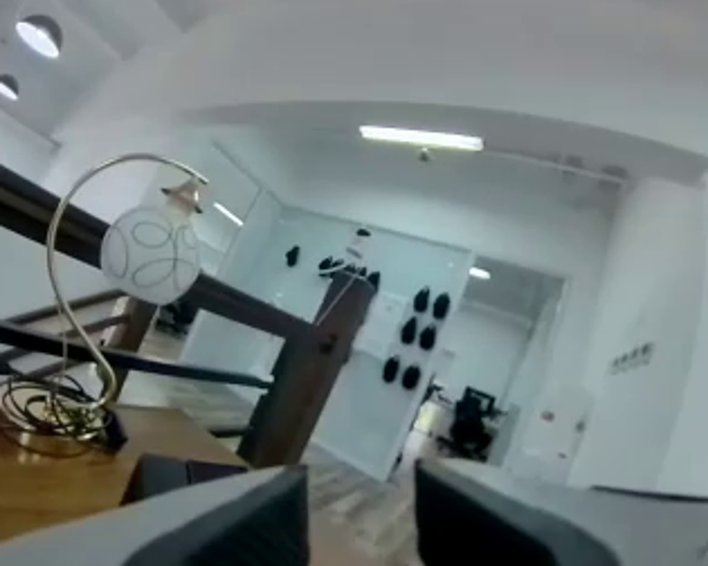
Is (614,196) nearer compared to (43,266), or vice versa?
(43,266)

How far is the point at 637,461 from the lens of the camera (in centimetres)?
101.7

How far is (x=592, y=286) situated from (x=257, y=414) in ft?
11.134

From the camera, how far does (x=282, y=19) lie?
8.696 feet

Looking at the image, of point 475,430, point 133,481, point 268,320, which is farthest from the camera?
point 475,430

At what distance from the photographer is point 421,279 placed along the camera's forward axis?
3793 millimetres

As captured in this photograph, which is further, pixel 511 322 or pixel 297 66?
pixel 511 322

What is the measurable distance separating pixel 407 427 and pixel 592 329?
2.064 meters

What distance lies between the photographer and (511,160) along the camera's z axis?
11.994 feet

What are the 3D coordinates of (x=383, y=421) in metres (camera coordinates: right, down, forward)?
(0.308, 1.444, 3.356)

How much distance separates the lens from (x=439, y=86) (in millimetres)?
1660

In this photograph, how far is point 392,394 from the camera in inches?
135.11

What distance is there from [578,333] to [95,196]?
5.261m

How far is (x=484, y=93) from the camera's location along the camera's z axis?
153.9 centimetres

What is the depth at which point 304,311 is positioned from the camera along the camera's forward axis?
4.174 m

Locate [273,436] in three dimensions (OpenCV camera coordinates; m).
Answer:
(-0.334, 0.635, 1.294)

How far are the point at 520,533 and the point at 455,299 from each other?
3682 millimetres

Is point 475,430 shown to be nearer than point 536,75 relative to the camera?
No

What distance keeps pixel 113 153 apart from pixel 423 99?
10.961 feet

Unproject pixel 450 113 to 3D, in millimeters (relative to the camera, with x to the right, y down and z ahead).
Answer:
(502, -891, 1645)

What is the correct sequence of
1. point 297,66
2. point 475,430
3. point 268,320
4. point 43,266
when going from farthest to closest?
1. point 475,430
2. point 297,66
3. point 43,266
4. point 268,320

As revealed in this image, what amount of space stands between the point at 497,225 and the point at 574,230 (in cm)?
83.6

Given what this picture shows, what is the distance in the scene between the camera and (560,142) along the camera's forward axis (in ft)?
4.793
